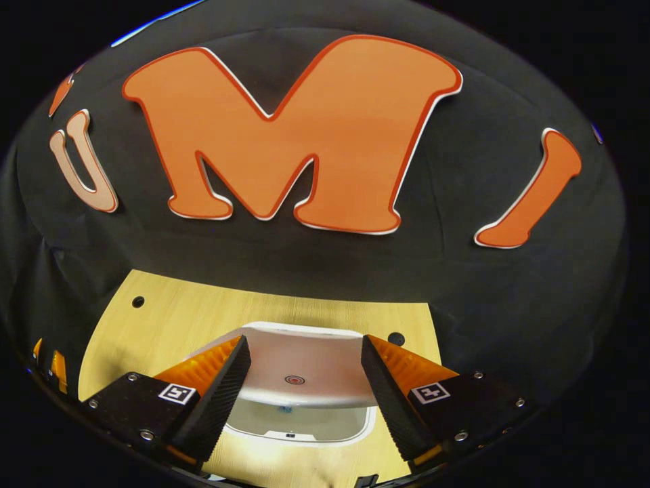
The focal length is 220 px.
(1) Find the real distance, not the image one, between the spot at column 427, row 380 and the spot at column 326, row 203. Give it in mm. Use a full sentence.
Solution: The distance separating the spot at column 427, row 380 and the spot at column 326, row 203 is roughly 228 mm.
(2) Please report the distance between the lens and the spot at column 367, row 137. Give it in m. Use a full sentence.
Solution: The spot at column 367, row 137 is at a depth of 0.18 m.
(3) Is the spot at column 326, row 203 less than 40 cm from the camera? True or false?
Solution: true
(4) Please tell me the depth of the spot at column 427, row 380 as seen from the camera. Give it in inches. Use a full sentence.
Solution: In camera coordinates, the spot at column 427, row 380 has a depth of 3 in.
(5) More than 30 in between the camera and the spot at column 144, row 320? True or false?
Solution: false
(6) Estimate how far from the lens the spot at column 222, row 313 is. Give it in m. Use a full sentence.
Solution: From the lens, the spot at column 222, row 313 is about 0.52 m away.
